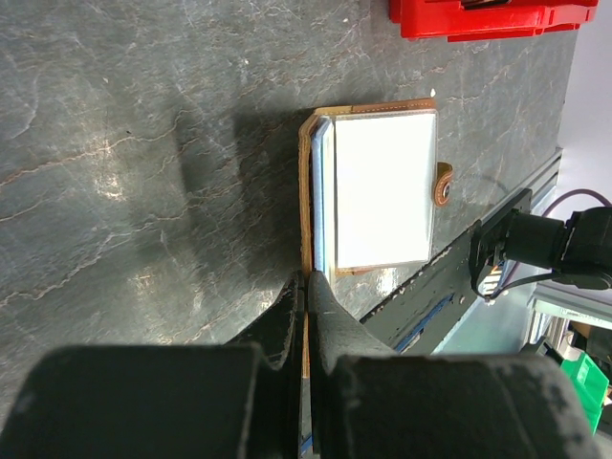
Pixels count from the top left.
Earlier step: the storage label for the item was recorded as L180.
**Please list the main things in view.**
Brown case with white insert, red plastic object, black gripper, grey marbled surface, black cylindrical device with cable, green object

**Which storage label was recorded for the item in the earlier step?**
The storage label recorded for the item was L180.

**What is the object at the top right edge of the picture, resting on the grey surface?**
A red plastic container or case

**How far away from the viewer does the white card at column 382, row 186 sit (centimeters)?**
17.9 cm

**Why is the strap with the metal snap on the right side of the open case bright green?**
The strap with the metal snap is brown, not bright green.

